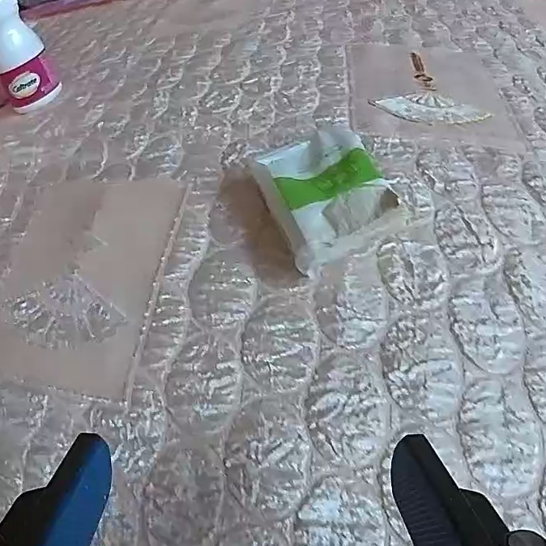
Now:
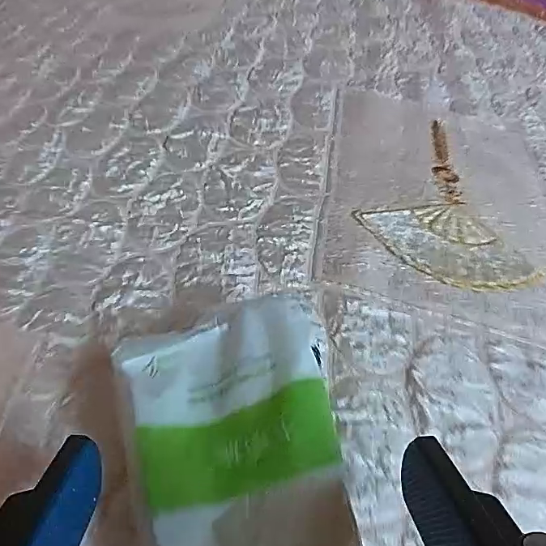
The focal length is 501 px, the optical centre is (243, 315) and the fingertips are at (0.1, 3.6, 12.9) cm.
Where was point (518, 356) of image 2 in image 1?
[482, 150]
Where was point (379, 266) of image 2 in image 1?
[389, 121]
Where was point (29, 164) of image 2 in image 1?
[147, 110]
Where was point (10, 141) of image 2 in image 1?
[125, 101]
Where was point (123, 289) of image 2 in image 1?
[238, 152]
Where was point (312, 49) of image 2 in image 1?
[323, 25]
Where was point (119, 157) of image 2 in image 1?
[212, 97]
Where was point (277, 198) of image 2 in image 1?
[321, 101]
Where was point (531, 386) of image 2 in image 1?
[494, 164]
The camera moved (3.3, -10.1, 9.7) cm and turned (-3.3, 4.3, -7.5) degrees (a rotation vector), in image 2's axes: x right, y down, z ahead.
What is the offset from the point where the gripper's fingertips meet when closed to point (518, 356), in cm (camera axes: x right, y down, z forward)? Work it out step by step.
Match in image 1: (482, 150)
Lens distortion: too large to triangulate
Depth by eye ~ 14.9 cm
Right of the camera ~ 9.2 cm
Down from the camera ~ 1.4 cm
From the fingertips = (right, down, depth) - fingertips = (9.2, 1.4, 14.9) - (0.1, 3.6, 12.9) = (9.1, -2.2, 2.0) cm
Is that point where the fingertips would close? no
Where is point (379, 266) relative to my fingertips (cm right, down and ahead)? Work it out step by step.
Match in image 1: (389, 121)
Lens distortion: too large to triangulate
Depth by eye ~ 17.3 cm
Right of the camera = (x - centre x) * depth / focal length = (379 - 243) * 17.3 / 501 = 4.7 cm
Down from the camera = (y - centre y) * depth / focal length = (266 - 315) * 17.3 / 501 = -1.7 cm
From the fingertips = (right, down, depth) - fingertips = (4.7, -1.7, 17.3) - (0.1, 3.6, 12.9) = (4.6, -5.3, 4.4) cm
Is that point where the fingertips would close? no
